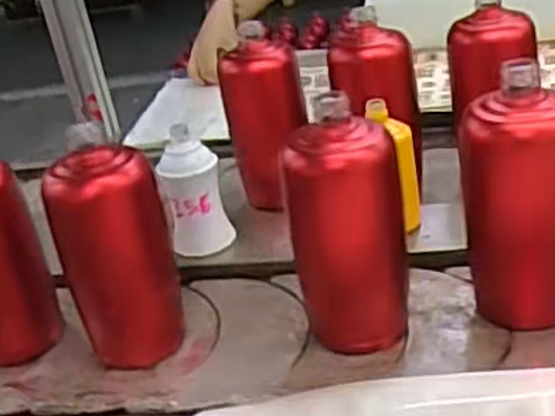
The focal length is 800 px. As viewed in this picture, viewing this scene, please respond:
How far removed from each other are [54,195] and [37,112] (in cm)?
96.4

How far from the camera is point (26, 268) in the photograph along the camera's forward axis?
2.149ft

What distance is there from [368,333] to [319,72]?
35.0cm

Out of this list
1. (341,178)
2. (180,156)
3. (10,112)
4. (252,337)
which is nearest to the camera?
(341,178)

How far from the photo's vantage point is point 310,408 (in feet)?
1.624

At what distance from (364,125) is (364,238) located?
7.9cm

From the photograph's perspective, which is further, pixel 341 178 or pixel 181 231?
pixel 181 231

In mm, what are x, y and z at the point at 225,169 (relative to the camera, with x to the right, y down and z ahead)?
(-59, -45, 921)

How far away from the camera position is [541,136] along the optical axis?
1.762 feet

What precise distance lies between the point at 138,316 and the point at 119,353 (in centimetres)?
3.6

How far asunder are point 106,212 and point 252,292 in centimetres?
17.3

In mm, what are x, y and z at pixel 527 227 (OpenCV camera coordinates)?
(174, 13, 558)

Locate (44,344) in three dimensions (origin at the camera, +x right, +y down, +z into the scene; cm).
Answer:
(-19.4, 11.4, 66.9)

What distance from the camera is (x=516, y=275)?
0.571m

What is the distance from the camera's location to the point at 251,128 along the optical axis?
81.6 centimetres

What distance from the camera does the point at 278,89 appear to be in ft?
2.652

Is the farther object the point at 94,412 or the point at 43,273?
the point at 43,273

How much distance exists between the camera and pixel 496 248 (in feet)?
1.881

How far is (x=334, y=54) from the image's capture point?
780mm

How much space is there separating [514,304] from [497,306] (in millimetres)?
15

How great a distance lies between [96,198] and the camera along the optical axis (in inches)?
22.69

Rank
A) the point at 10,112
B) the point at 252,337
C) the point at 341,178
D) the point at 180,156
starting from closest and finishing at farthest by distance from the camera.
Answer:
the point at 341,178 → the point at 252,337 → the point at 180,156 → the point at 10,112

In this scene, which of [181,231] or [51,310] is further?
[181,231]
